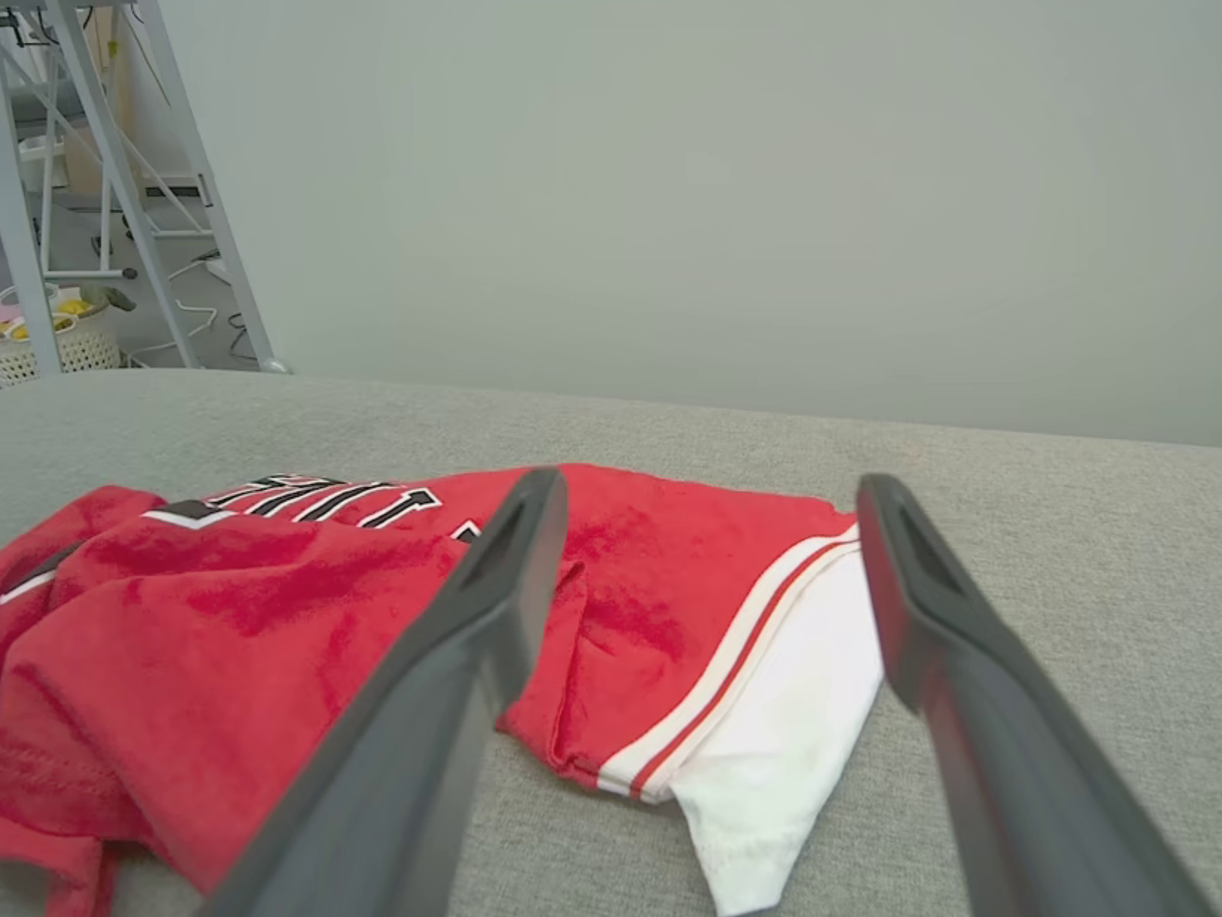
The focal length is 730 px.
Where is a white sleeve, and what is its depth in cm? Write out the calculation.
Location: (755, 779)
Edges: (732, 703), (846, 759)
Apparent size = sqrt((846 - 732)**2 + (759 - 703)**2) = 127 px
Real size ~ 3.9 cm
Distance = focal length * real size / apparent size = 730 * 3.9 / 127 = 22.4 cm
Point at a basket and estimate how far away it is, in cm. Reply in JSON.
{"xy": [87, 343], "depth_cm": 133.6}
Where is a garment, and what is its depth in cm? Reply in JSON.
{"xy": [160, 640], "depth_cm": 21.8}
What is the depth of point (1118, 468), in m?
0.399
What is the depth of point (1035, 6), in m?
0.482
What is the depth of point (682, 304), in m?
0.665
